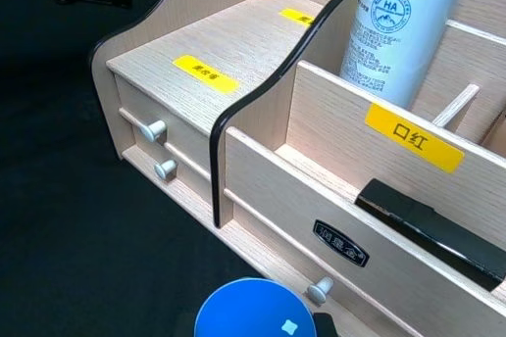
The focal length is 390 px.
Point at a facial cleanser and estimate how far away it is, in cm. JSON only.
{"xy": [401, 28], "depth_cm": 17.7}
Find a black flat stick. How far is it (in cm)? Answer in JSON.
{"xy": [435, 235], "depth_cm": 18.9}
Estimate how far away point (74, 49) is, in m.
0.417
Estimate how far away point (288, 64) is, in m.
0.211
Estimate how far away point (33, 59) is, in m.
0.403
